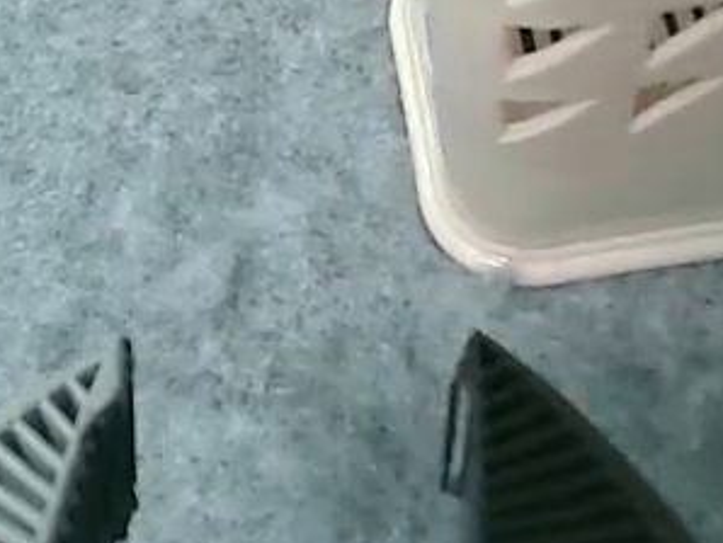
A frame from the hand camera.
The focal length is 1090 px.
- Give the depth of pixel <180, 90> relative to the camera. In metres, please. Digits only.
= 0.202
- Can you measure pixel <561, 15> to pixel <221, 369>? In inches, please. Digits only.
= 3.4
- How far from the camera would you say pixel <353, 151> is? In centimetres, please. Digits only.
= 19.3
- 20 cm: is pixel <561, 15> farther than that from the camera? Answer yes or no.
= No.
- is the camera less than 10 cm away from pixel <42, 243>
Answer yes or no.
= No.
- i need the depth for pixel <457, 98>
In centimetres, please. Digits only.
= 14.4
